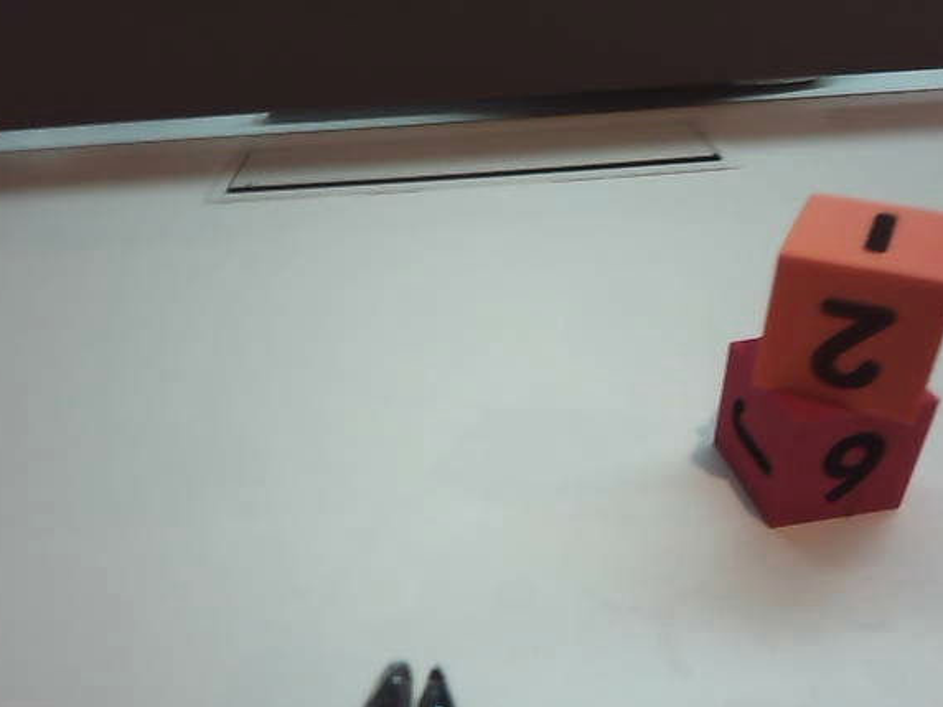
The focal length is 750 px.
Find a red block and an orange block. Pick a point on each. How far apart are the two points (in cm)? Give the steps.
Red block: at (811, 460), depth ≈ 25.7 cm
Orange block: at (869, 272), depth ≈ 22.1 cm
Offset across the image ≈ 5.8 cm
Depth offset = 25.7 - 22.1 = 3.6 cm
Distance = √(offset across the image² + depth offset²) = √(5.8² + 3.6²) = 6.8 cm
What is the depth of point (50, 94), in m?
0.638
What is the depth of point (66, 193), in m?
0.585
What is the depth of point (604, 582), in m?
0.257
